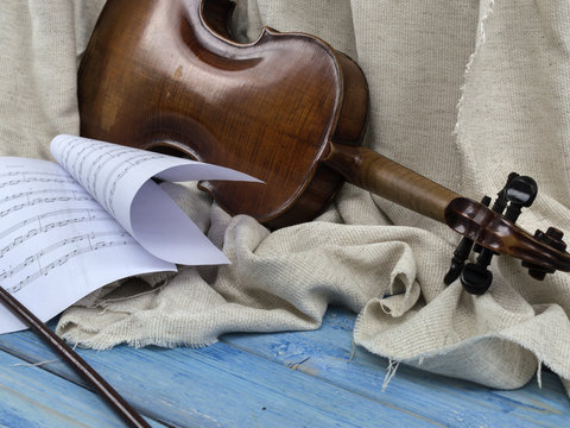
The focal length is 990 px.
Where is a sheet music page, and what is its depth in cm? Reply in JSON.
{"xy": [144, 195], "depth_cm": 86.5}
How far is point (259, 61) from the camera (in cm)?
90.3
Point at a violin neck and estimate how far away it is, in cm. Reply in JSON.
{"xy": [390, 180], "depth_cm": 80.2}
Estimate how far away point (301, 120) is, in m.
0.86
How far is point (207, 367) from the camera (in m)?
0.73
